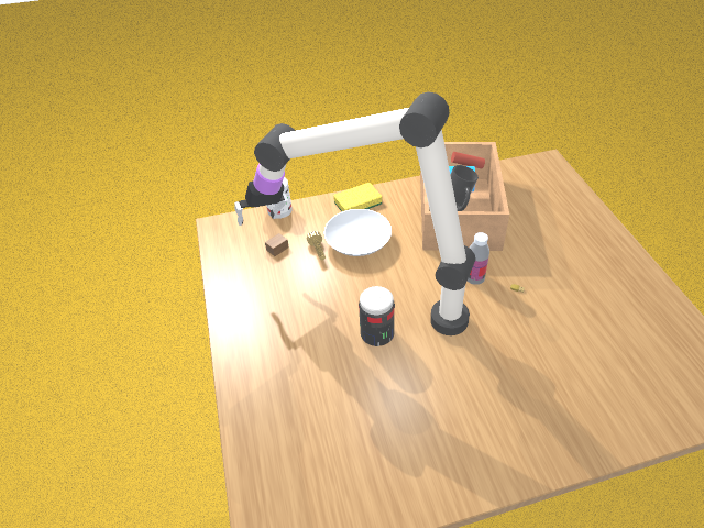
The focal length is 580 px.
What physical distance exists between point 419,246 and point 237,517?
75.3cm

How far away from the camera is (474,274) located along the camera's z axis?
4.393 ft

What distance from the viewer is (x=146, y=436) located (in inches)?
83.71

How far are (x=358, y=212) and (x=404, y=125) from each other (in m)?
0.58

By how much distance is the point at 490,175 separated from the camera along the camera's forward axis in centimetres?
157.8

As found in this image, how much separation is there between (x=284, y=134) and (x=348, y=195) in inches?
19.43

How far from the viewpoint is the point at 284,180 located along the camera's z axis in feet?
4.94

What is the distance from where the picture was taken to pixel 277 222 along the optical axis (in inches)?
60.98

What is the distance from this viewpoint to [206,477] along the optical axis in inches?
78.88

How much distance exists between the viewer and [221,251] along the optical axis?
58.36 inches

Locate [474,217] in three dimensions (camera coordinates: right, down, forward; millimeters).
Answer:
(291, -112, 1363)

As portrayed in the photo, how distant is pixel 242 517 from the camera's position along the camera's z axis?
1.01 meters

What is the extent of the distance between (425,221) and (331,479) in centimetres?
62.8

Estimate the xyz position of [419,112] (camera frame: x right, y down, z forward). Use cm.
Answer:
(10.7, -24.1, 91.5)

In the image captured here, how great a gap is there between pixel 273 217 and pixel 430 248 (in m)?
0.40

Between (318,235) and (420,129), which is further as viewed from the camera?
(318,235)

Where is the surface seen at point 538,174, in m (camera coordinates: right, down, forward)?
(0.537, -0.260, 1.645)

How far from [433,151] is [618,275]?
0.67m

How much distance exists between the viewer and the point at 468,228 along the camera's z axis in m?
1.39
